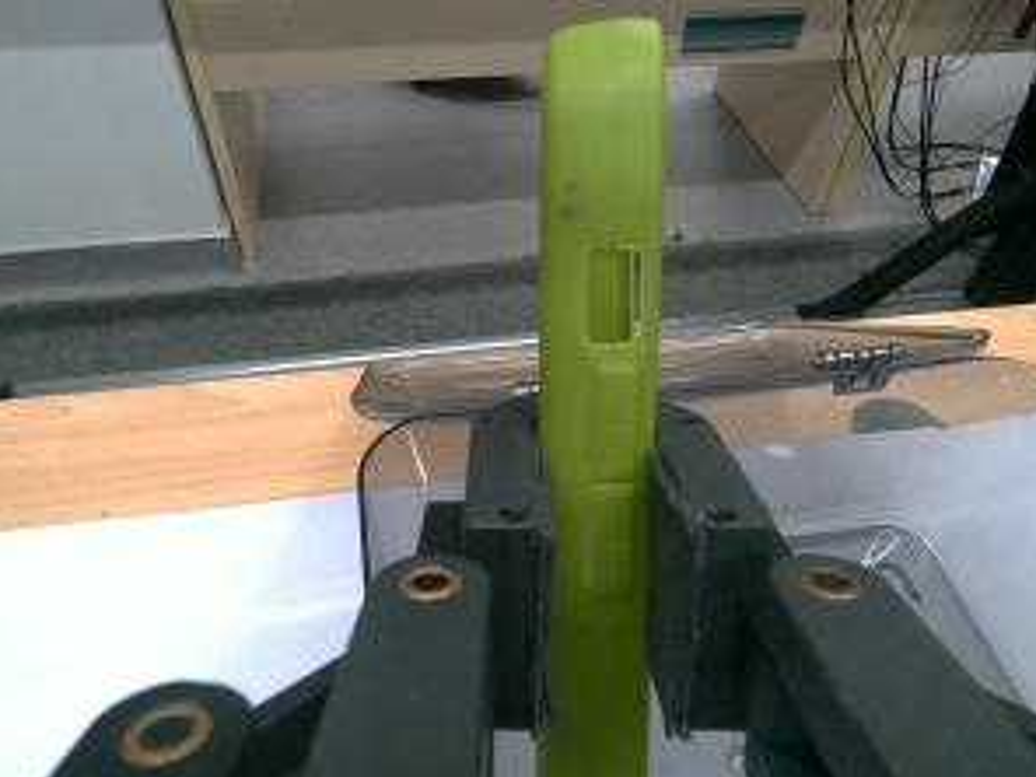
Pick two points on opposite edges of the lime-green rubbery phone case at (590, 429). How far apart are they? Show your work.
Actual size ≈ 1.4 cm
Endpoints: (539, 429), (651, 431)
Size in pixels = √((651 − 539)² + (431 − 429)²) = 112 px
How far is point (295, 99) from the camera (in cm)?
191.0
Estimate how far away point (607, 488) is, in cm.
9.2
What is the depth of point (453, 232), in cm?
156.0
